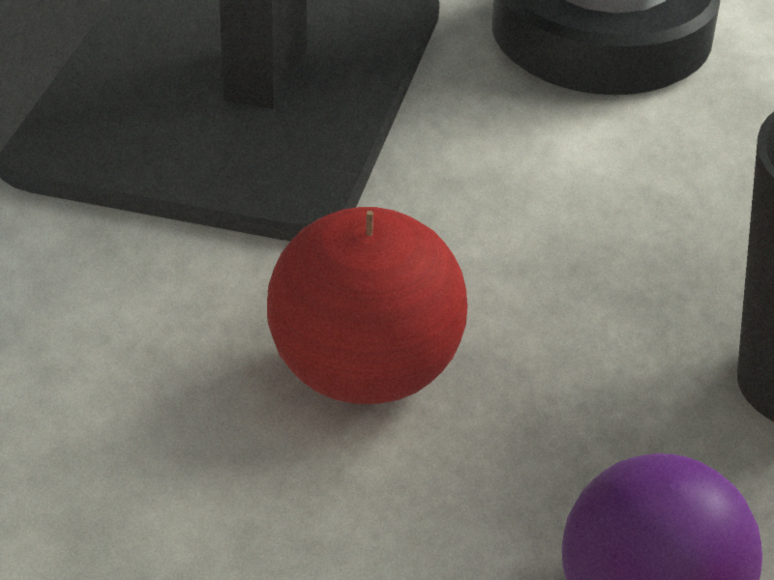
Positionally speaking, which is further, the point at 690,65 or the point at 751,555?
the point at 690,65

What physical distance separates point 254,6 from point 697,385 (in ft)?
0.862

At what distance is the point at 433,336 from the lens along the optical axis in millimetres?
622

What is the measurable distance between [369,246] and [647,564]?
0.164 metres

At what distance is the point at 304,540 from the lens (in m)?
0.605

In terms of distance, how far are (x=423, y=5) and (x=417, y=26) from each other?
21 millimetres

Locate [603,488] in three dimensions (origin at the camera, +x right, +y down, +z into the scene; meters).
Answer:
(0.071, 0.066, 0.551)

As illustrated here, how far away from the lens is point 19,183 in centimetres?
75.0

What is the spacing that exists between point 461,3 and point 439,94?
0.086 m

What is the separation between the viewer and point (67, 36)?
1.952 ft

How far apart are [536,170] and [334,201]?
0.334ft

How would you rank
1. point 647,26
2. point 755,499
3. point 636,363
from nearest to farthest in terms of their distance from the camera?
1. point 755,499
2. point 636,363
3. point 647,26

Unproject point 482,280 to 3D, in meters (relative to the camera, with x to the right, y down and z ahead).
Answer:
(0.041, -0.004, 0.717)

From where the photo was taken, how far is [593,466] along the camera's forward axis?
0.637 metres

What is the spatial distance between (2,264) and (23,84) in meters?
0.167

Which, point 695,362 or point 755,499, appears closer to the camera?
point 755,499

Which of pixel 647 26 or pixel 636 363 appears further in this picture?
pixel 647 26

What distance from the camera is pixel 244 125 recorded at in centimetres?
78.1

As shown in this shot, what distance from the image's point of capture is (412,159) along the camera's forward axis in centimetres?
78.1

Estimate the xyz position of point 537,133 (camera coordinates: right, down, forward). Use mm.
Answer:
(72, -75, 799)

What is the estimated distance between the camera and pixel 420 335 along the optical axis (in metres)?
0.617

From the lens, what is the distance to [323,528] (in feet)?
2.002

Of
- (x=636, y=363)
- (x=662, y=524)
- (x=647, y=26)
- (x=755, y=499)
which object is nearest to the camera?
(x=662, y=524)
